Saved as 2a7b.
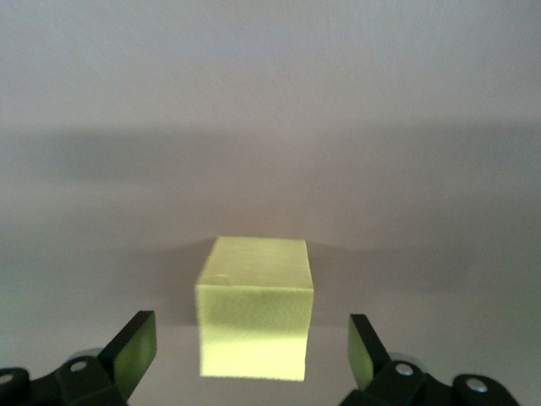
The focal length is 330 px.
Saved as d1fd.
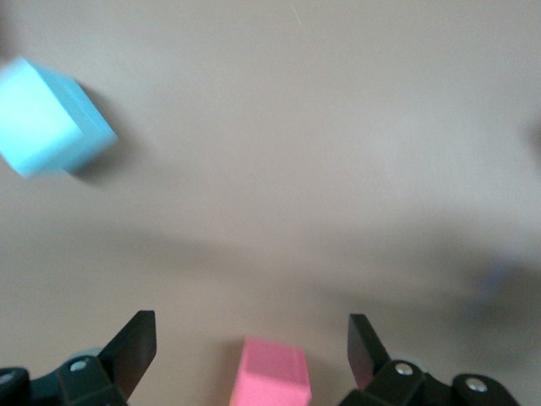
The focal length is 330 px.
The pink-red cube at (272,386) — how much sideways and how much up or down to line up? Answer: 0.4 inches to the right / 4.0 inches down.
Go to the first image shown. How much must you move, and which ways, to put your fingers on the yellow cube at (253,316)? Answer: 0.0 inches to the right / 0.2 inches up / 0.2 inches forward.
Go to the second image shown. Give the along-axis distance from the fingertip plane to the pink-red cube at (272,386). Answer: Approximately 4.2 inches.
